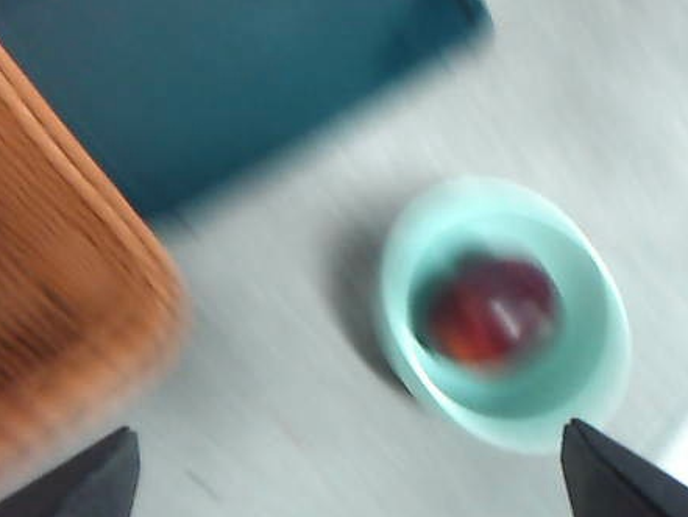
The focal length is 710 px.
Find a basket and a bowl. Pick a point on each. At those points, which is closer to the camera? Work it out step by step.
Basket: at (14, 294), depth: about 30.1 cm
Bowl: at (520, 408), depth: about 34.5 cm
Comparison: 30.1 < 34.5
Closer to the camera: basket
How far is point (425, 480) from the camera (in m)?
0.346
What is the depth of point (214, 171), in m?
0.355
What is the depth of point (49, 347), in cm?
29.7
